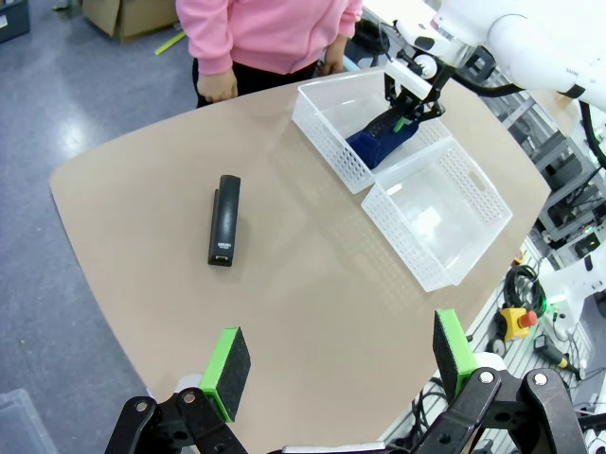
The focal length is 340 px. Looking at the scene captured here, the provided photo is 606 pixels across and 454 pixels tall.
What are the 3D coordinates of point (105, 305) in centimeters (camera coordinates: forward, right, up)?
(37.6, -24.9, -9.3)

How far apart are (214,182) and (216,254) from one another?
0.452 ft

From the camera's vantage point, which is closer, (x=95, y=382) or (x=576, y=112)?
(x=95, y=382)

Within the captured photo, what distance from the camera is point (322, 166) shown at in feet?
1.971

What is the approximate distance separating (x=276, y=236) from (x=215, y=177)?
0.133 meters

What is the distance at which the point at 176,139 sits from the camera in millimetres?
520

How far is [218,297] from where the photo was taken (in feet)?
1.430

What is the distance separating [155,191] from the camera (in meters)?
0.468

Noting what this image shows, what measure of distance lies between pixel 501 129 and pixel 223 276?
100.2cm

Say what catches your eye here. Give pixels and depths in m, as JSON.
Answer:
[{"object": "stapler", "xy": [223, 219], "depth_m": 0.434}]

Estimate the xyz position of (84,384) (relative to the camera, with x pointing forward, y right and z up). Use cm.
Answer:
(98.6, -79.9, -55.6)

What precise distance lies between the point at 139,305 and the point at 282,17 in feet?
1.963

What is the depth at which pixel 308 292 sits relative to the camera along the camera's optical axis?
48.5cm

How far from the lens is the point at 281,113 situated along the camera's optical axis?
626 millimetres

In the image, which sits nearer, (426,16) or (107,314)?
(107,314)

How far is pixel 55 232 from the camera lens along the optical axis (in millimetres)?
1183

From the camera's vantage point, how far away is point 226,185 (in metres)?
0.446

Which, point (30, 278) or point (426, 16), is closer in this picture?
point (30, 278)
